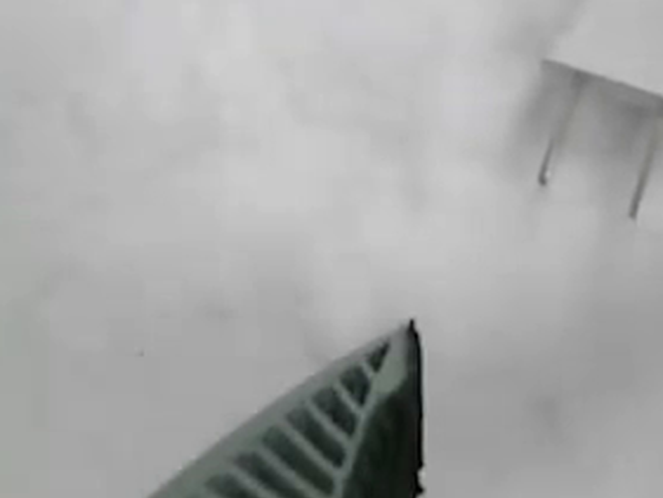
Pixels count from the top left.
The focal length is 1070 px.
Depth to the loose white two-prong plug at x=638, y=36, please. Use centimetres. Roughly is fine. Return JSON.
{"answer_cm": 13}

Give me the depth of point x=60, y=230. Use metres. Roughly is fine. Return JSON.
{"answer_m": 0.16}

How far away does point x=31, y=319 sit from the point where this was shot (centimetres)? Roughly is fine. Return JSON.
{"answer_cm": 16}

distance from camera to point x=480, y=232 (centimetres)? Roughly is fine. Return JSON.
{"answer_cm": 14}

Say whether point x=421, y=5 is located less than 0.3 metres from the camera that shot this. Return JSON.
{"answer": true}

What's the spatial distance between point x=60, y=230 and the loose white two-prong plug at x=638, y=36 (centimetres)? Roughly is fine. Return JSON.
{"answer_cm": 9}

